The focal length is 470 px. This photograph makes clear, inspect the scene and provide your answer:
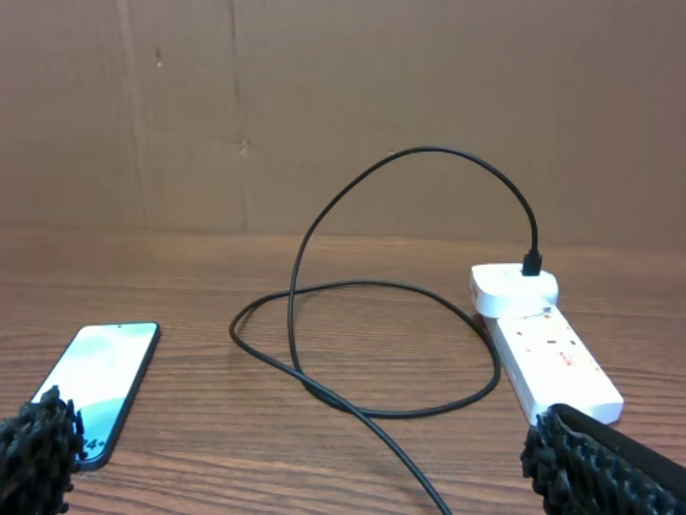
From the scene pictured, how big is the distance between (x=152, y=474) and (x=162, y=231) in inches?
16.55

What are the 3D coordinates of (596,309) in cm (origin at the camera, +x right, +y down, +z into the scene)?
(25.1, 5.2, 47.4)

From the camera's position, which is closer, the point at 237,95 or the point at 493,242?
the point at 237,95

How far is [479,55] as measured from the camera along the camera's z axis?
53.8cm

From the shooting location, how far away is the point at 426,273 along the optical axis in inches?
21.10

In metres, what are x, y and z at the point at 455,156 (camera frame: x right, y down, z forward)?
(0.139, -0.126, 0.587)

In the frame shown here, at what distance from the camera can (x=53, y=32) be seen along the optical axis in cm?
55.4

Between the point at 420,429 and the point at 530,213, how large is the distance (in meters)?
0.196

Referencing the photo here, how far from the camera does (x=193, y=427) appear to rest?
326mm

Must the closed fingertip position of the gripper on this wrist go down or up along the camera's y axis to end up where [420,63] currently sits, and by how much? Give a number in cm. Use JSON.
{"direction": "up", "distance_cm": 26.1}

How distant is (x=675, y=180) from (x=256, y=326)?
530 mm

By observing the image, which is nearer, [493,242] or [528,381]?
[528,381]

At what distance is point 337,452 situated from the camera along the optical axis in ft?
1.018

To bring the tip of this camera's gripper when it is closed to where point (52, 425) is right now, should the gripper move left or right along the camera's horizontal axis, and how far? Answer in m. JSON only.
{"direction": "left", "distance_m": 0.047}

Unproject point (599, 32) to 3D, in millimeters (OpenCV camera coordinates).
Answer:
(281, -247, 521)

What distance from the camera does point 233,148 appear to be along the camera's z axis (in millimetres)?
600

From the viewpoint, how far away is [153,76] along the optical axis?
1.866ft

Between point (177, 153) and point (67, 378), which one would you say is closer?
point (67, 378)

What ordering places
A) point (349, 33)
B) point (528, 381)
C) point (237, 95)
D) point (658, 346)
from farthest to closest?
point (237, 95), point (349, 33), point (658, 346), point (528, 381)

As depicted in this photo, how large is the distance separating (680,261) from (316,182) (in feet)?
1.479

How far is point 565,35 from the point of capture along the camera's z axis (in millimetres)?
524

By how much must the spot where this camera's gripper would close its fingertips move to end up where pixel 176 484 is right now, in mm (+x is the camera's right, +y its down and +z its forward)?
(-99, 108, 189)

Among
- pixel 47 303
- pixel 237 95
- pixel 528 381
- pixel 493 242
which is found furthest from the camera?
pixel 493 242

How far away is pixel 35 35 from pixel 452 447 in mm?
660

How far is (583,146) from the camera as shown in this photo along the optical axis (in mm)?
572

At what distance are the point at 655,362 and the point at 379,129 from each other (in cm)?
37.4

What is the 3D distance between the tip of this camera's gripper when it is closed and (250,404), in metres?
0.272
